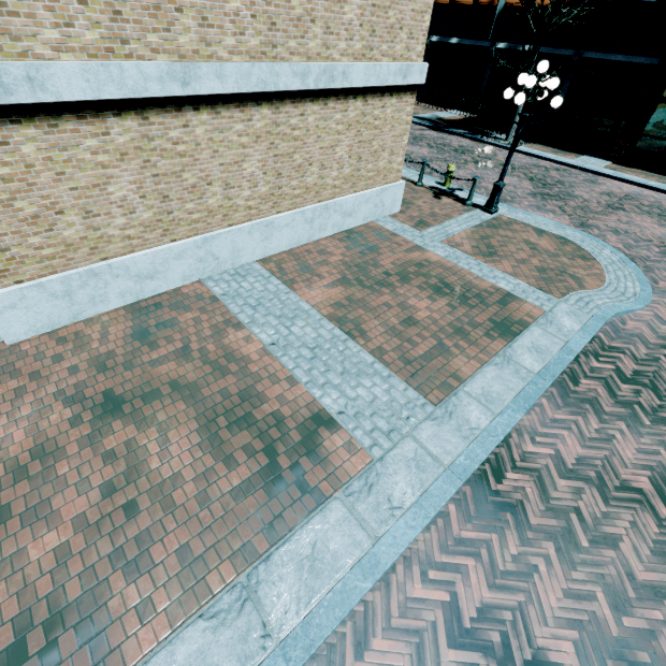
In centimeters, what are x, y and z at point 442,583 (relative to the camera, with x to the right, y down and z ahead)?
(112, 257, 356)

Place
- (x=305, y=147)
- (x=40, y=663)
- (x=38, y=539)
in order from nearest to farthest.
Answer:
1. (x=40, y=663)
2. (x=38, y=539)
3. (x=305, y=147)

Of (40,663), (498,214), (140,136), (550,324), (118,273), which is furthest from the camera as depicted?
(498,214)

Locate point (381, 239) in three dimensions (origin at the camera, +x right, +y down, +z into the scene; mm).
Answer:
(1263, -2436, 8835)

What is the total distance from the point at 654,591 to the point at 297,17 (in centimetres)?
909

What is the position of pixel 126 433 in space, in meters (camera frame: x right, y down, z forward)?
(-2.65, 1.28, 4.45)

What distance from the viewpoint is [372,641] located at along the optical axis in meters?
3.20

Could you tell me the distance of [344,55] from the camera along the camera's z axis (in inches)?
257

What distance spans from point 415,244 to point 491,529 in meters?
6.55

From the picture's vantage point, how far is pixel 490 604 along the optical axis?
11.4 ft

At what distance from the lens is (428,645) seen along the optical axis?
321cm

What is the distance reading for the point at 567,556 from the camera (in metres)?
3.81

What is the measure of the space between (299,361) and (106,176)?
4009 millimetres

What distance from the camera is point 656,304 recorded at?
759 cm

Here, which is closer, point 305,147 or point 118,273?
point 118,273

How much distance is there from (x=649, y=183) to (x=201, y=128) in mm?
17314

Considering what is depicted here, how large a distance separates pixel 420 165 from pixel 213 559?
1481 centimetres

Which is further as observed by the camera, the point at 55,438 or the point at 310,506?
the point at 55,438

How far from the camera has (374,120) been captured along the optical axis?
785cm

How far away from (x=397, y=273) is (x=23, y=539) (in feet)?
23.2

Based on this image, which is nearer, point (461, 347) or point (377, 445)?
point (377, 445)

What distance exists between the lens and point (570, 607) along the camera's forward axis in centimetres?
348

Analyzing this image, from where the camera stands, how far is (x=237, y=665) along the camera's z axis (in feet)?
9.64
